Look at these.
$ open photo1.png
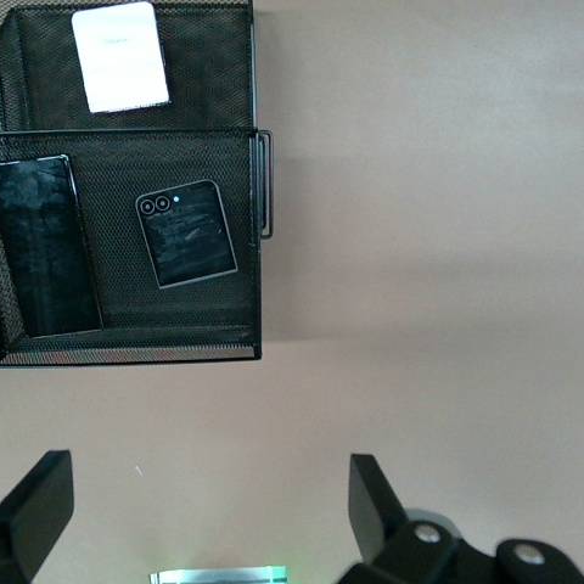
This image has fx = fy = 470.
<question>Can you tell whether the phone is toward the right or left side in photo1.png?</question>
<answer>left</answer>
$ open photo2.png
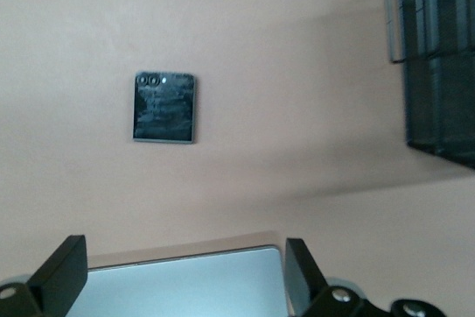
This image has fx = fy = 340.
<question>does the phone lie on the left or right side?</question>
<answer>left</answer>
